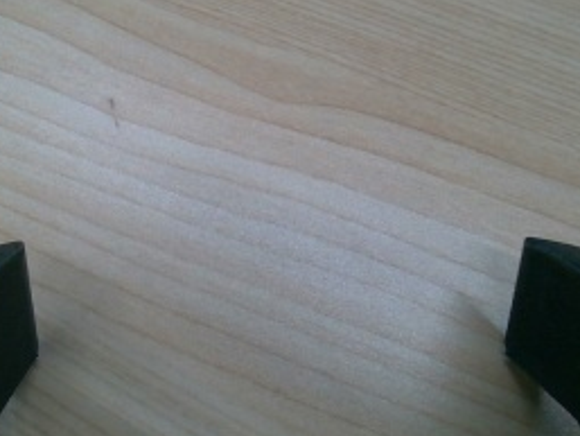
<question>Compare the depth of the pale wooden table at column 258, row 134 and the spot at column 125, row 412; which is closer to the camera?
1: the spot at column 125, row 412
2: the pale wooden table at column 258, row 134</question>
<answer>1</answer>
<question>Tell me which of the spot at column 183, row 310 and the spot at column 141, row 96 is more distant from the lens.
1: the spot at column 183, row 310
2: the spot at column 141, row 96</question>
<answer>2</answer>
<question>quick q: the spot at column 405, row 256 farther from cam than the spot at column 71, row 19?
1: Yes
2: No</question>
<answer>2</answer>
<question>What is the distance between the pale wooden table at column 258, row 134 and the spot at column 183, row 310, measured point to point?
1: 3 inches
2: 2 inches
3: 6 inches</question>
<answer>2</answer>
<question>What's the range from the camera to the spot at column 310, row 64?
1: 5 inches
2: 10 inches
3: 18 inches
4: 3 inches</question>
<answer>1</answer>
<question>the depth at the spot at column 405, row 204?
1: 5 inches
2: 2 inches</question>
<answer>1</answer>
